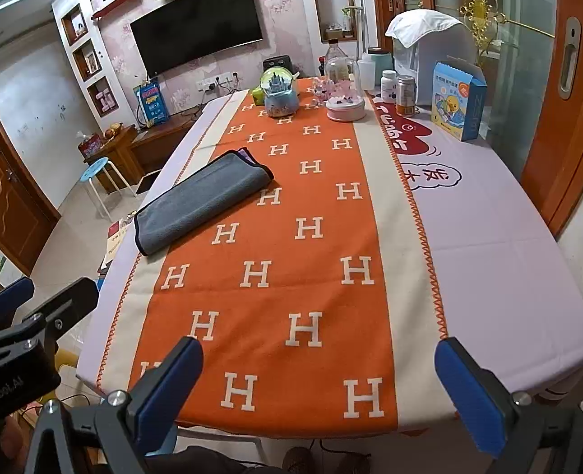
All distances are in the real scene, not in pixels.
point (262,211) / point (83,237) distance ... 2482 mm
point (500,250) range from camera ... 344 mm
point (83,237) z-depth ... 2074 mm
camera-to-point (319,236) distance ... 436 mm
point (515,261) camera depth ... 323 mm
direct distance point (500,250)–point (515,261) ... 32 mm
